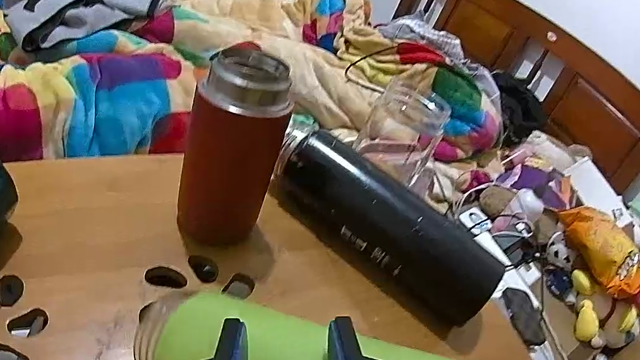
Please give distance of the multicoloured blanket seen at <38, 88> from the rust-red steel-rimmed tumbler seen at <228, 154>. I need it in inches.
About 14.3 inches.
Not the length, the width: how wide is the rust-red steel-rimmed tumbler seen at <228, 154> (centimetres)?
About 5.9 centimetres, judging by the image.
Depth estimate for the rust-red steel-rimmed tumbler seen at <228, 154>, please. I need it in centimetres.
I'd estimate 22.3 centimetres.
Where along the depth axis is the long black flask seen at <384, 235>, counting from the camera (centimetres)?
28.7 centimetres.
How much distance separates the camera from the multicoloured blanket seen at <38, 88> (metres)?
Approximately 0.398 metres.
